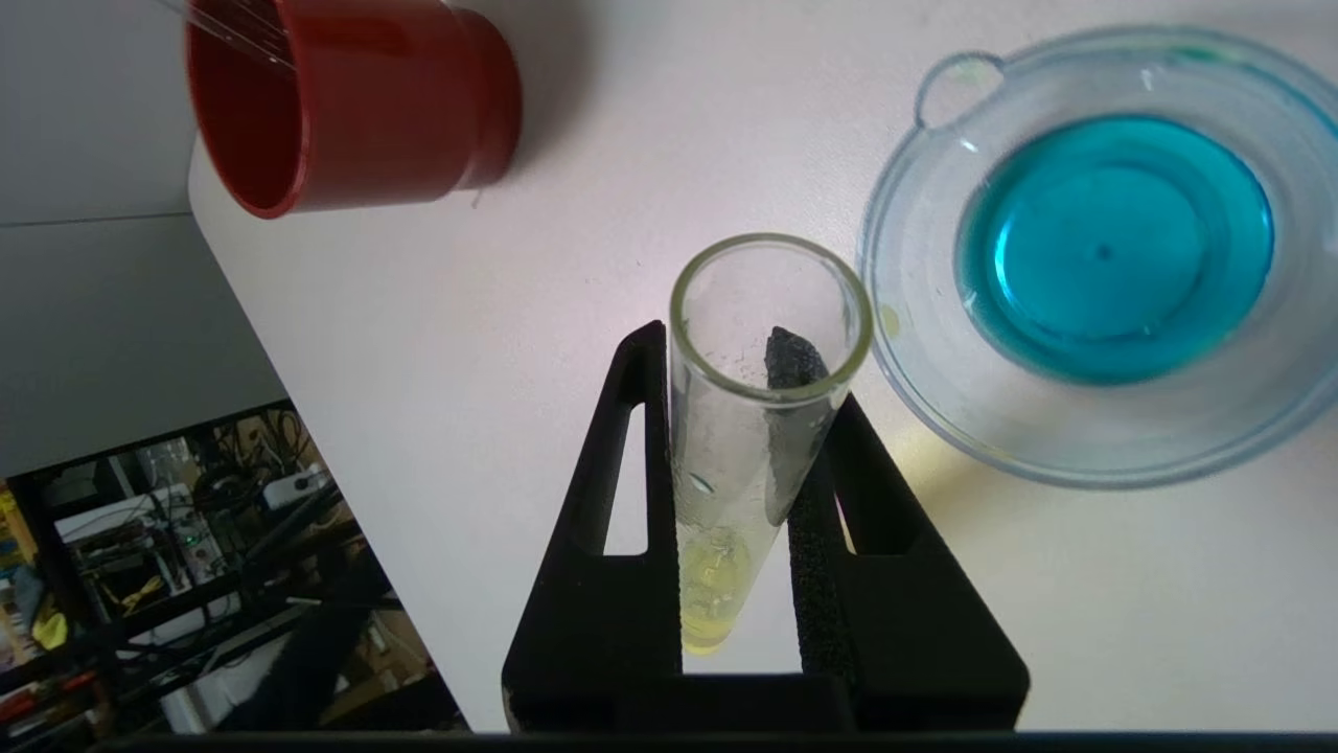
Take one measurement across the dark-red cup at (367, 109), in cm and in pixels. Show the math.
Physical span ≈ 11.4 cm
Edge pixels: (194, 109), (520, 109)
Apparent span = 520 - 194 = 326 px
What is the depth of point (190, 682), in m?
2.070
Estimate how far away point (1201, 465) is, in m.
0.159
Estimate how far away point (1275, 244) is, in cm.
14.2
